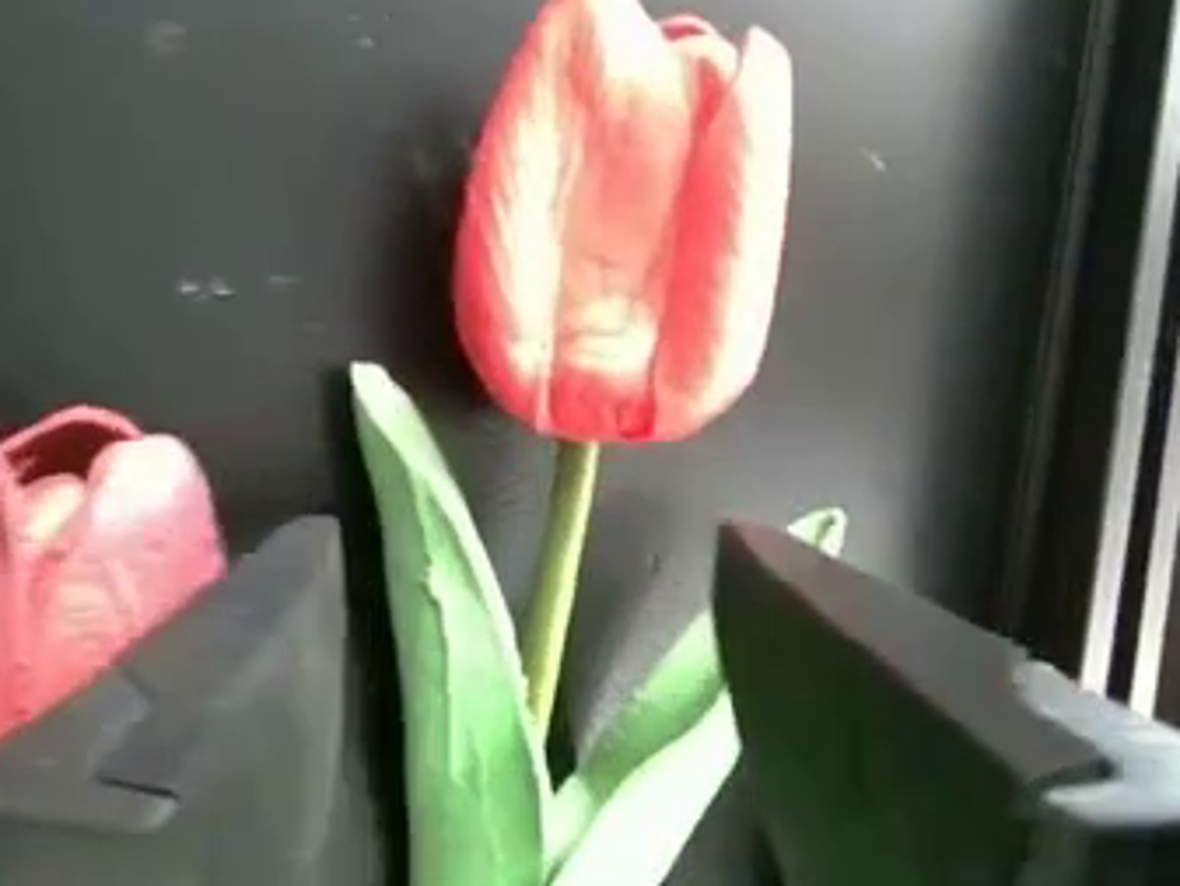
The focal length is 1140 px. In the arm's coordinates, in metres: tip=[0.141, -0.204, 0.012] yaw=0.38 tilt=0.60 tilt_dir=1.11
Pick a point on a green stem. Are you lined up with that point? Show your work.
Green stem: pixel (568, 499)
Going straight down, the gripper lands at: (480, 545)
Error right in the picture ≈ 0.014 m
Error up in the picture ≈ 0.004 m
Picture right, in the arm's axes = (cos(yaw), sin(yaw)) = (cos(0.38), sin(0.38)) = (0.929, 0.371)
Picture up, in the arm's axes = (-sin(yaw), cos(yaw)) = (-0.371, 0.929)
Move = error right × picture right + error up × picture up = 0.014 × (0.929, 0.371) + 0.004 × (-0.371, 0.929) = (0.012, 0.009) m
New position = tip + move = (0.141, -0.204) + (0.012, 0.009) = (0.153, -0.195) m
Length of the move = √(0.012² + 0.009²) = 0.015 m
Lined up (within 0.02 m)? 0.015 < 0.02, so yes
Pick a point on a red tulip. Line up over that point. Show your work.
Red tulip: pixel (628, 180)
Going straight down, the gripper lands at: (480, 545)
Error right in the picture ≈ 0.009 m
Error up in the picture ≈ 0.038 m
Picture right, in the arm's axes = (cos(yaw), sin(yaw)) = (cos(0.38), sin(0.38)) = (0.929, 0.371)
Picture up, in the arm's axes = (-sin(yaw), cos(yaw)) = (-0.371, 0.929)
Move = error right × picture right + error up × picture up = 0.009 × (0.929, 0.371) + 0.038 × (-0.371, 0.929) = (-0.006, 0.039) m
New position = tip + move = (0.141, -0.204) + (-0.006, 0.039) = (0.135, -0.165) m
Length of the move = √((-0.006)² + 0.039²) = 0.039 m
Already lined up (within 0.02 m)? 0.039 ≥ 0.02, so no
